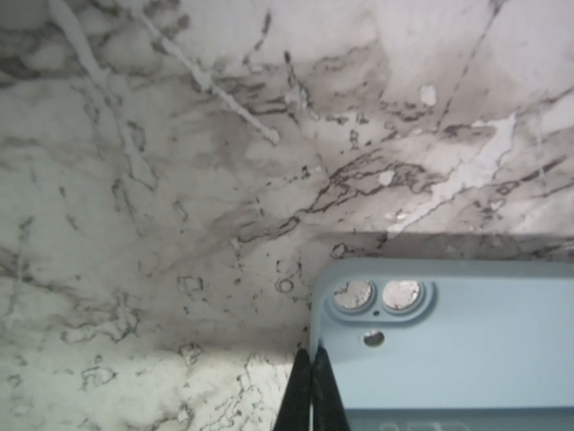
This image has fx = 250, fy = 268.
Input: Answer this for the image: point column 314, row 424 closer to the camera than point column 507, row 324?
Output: yep
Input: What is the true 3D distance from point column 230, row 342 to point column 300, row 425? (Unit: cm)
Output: approx. 4.2 cm
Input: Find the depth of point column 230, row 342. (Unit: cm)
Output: approx. 9.7 cm
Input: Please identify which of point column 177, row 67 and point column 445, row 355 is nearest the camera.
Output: point column 177, row 67
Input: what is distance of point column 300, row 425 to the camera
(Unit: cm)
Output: approx. 6.3 cm
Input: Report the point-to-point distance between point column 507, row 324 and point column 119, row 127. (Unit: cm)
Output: approx. 14.6 cm
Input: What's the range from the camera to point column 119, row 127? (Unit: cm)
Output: approx. 7.5 cm
